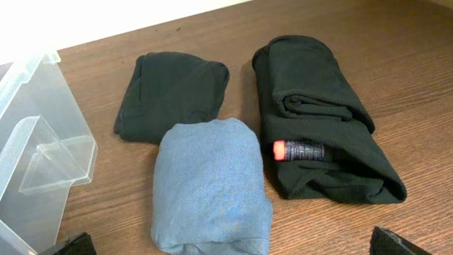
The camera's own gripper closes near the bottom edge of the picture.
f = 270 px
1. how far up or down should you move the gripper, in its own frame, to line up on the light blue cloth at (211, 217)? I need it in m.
Down by 0.047 m.
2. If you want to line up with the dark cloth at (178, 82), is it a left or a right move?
Left.
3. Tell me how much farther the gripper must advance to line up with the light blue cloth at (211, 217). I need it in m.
0.075 m.
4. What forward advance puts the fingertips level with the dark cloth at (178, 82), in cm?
23.2 cm.
